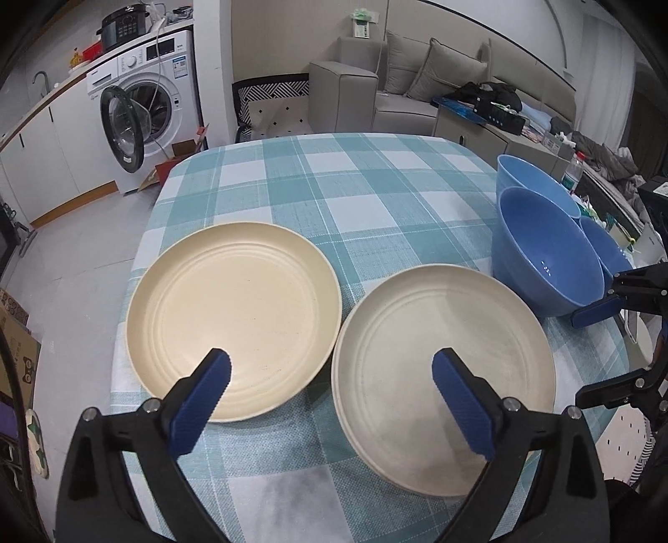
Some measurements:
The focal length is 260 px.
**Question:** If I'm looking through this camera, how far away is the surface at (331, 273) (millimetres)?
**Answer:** About 222 mm.

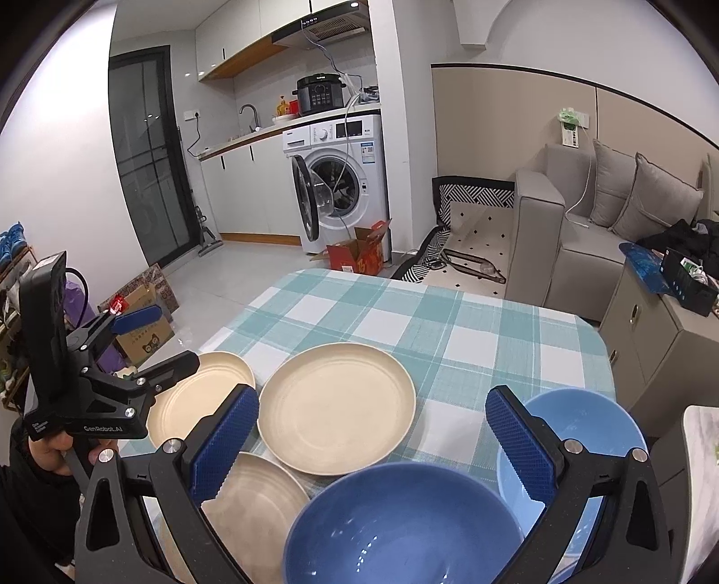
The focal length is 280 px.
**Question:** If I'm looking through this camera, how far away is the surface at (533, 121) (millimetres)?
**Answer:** About 1114 mm.

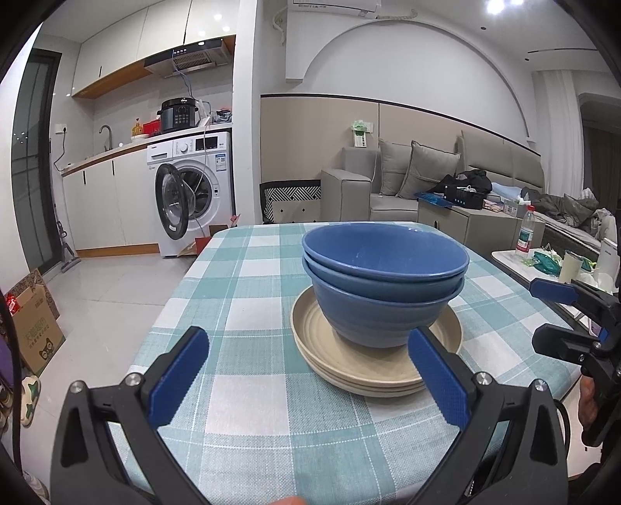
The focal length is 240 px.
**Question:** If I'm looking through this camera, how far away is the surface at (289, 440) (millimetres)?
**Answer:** About 155 mm.

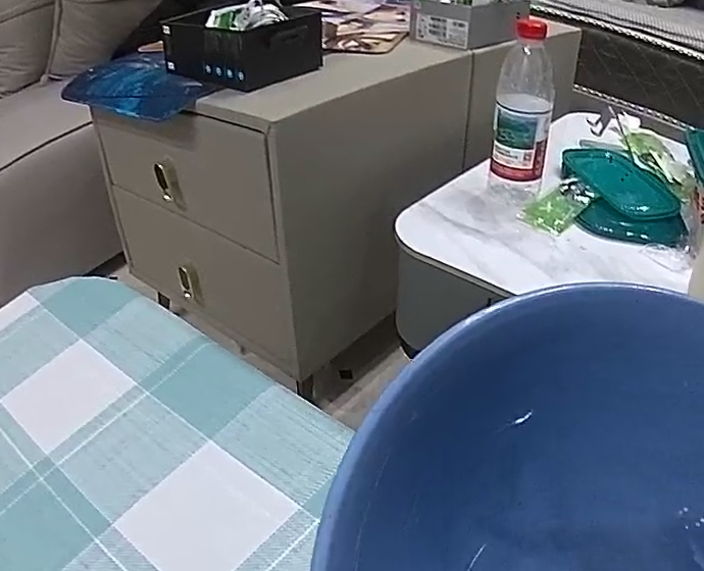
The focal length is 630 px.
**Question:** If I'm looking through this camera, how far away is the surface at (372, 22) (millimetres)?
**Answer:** About 918 mm.

